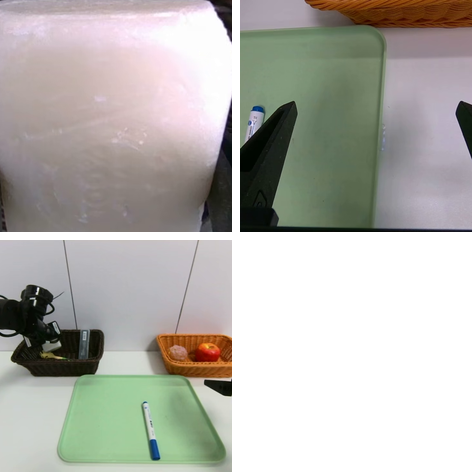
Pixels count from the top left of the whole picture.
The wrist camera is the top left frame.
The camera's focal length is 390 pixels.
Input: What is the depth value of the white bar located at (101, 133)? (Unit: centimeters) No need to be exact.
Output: 9 centimeters
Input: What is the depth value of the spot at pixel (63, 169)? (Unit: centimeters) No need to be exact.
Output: 9 centimeters
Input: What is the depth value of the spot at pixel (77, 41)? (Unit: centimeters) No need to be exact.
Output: 8 centimeters
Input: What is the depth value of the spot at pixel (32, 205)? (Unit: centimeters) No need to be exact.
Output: 10 centimeters
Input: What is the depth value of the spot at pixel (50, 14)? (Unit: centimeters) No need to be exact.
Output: 8 centimeters
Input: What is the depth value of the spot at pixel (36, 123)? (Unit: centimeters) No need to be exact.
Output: 9 centimeters
